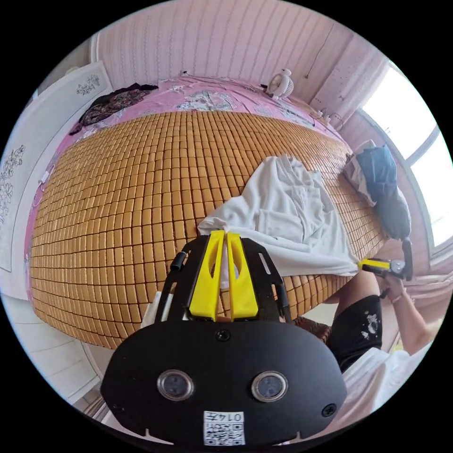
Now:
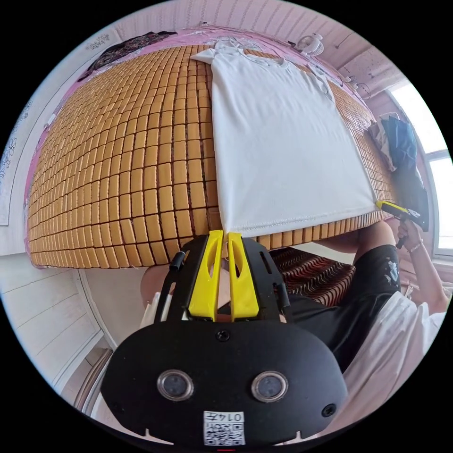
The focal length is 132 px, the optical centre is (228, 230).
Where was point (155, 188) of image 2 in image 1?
[137, 302]
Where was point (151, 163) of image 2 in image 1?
[130, 282]
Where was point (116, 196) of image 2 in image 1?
[109, 302]
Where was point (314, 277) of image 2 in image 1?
hidden
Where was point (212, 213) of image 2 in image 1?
hidden
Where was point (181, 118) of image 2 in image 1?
[149, 236]
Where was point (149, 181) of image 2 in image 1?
[132, 297]
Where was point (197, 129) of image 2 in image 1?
[162, 249]
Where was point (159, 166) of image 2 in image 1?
[137, 285]
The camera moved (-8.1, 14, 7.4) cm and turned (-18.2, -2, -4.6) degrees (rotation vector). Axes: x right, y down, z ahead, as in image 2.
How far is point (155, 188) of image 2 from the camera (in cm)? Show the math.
In image 1: (137, 302)
Lens distortion: too large to triangulate
Depth ~ 20.7 cm
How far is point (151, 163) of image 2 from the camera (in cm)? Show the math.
In image 1: (130, 282)
Lens distortion: too large to triangulate
Depth ~ 20.2 cm
